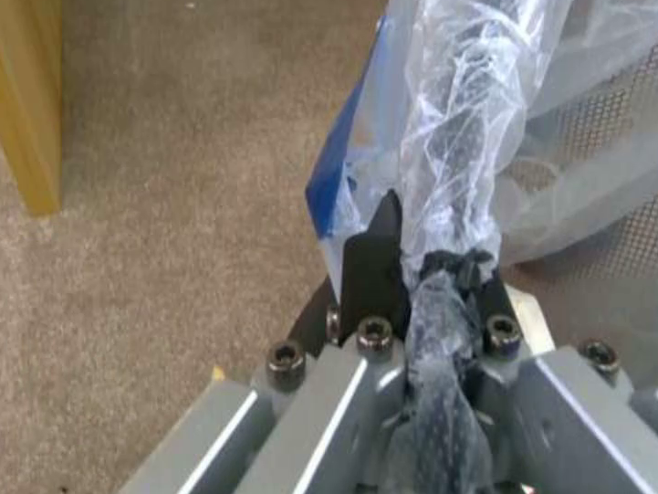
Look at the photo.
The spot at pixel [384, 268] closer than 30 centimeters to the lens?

yes

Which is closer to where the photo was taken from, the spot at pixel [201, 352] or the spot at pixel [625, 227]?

the spot at pixel [625, 227]

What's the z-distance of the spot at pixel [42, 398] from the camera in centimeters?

about 37.5 centimeters

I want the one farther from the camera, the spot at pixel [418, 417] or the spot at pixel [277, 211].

the spot at pixel [277, 211]

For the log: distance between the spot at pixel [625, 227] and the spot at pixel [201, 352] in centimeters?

about 33.4 centimeters

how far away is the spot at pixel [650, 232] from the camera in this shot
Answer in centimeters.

about 20.4 centimeters

